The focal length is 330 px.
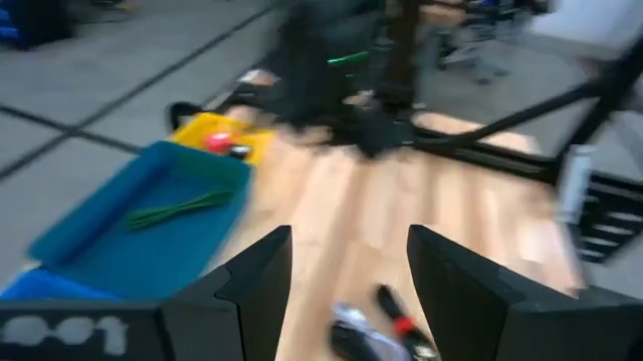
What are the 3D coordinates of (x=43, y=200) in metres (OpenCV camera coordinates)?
(-1.317, 0.078, 1.512)

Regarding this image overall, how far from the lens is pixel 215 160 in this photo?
0.546 meters

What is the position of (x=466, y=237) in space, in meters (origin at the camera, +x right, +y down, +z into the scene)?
(0.246, 0.093, 0.559)

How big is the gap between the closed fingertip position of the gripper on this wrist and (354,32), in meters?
0.210

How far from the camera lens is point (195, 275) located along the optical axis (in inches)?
16.25

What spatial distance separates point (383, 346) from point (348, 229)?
19.6cm

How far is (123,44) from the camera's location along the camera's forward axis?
280.9 centimetres

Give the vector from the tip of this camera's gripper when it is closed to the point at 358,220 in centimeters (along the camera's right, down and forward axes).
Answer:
(4.9, 4.4, 45.1)

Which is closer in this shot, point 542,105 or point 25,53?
point 542,105

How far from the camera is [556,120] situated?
98.88 inches

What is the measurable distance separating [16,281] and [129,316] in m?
0.464

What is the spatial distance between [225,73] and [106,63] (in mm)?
916

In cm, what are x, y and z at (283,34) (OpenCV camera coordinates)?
(-2.8, -10.5, 22.8)

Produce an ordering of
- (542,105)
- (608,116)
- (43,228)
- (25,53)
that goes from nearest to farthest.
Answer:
1. (608,116)
2. (542,105)
3. (43,228)
4. (25,53)

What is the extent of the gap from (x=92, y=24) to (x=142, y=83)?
132.1 centimetres

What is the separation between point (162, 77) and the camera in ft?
8.137

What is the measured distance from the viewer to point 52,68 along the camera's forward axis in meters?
2.373

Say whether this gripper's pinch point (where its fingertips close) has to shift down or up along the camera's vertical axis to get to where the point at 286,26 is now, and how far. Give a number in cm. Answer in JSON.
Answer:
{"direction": "up", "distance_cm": 12.7}

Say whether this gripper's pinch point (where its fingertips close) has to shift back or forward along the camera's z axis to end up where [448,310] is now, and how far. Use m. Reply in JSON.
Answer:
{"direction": "back", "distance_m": 0.030}

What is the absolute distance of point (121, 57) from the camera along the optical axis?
8.652 ft

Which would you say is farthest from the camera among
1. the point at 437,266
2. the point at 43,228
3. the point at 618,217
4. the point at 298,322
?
the point at 43,228

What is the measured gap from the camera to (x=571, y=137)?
0.620 m

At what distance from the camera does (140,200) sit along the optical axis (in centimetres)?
53.2

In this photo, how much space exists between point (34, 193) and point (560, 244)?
204.0 cm

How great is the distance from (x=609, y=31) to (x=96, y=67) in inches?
197.75

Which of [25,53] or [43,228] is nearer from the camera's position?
[43,228]

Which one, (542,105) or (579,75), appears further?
(579,75)
